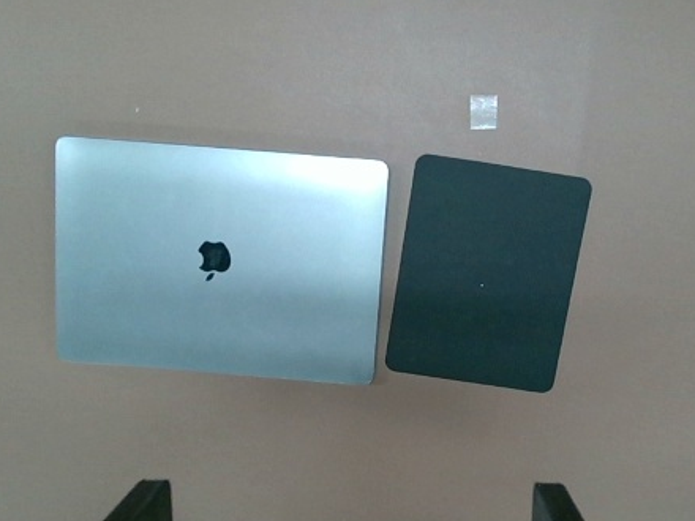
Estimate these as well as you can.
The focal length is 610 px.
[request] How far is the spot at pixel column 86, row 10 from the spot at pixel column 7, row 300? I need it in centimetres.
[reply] 28.1cm or so.
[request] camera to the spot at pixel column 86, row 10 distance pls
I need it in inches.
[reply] I'd estimate 22.1in.
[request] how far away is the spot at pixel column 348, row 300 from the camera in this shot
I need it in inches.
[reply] Looks like 22.4in.
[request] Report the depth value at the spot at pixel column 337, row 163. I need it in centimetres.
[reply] Around 55.1cm.
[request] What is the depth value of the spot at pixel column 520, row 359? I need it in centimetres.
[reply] The camera is 57.3cm from the spot at pixel column 520, row 359.
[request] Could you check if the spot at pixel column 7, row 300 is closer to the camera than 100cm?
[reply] yep
